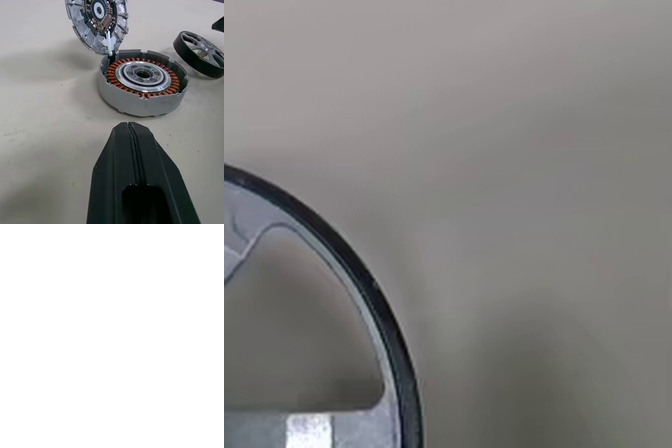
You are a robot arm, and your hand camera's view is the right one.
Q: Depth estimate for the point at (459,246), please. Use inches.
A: 5.7 in
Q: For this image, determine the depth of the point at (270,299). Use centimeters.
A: 14.7 cm
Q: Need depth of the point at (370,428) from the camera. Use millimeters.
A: 124 mm
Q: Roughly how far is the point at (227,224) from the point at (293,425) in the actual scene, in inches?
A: 1.2 in
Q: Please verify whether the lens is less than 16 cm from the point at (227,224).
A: Yes
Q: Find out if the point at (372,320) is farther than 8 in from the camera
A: No
